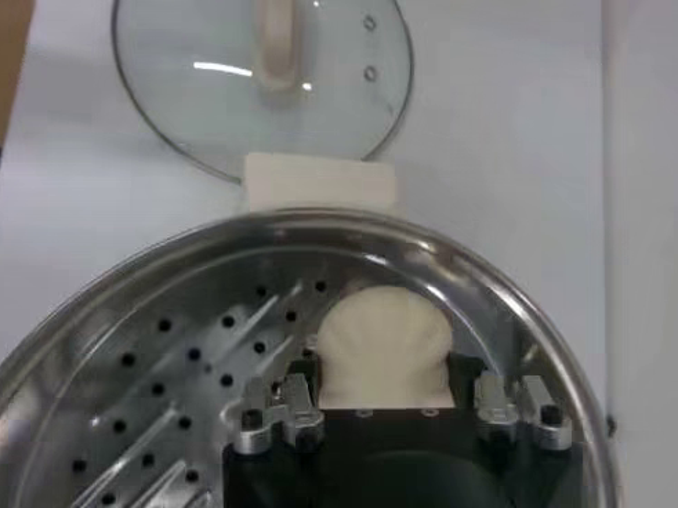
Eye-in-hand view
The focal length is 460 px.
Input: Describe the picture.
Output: A black gripper reaches over a pale, bun-like item in a perforated metal steamer, with a glass lid lying nearby on a white surface.
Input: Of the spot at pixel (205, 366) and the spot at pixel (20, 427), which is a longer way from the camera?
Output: The spot at pixel (205, 366)
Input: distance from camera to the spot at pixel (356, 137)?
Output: 452 mm
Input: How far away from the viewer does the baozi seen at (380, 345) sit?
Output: 208 mm
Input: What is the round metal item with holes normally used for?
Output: It is normally used for steaming food.
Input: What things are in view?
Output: Metal steamer, glass lid, pale bun-like item, black gripper
